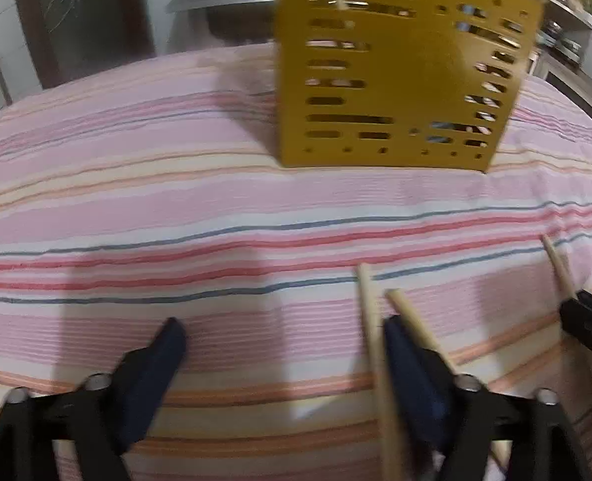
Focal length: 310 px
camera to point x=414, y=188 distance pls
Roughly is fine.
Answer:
7 inches
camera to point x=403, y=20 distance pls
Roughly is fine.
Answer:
4 inches
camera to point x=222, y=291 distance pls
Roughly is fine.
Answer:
5 inches
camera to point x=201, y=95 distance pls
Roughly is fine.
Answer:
9 inches
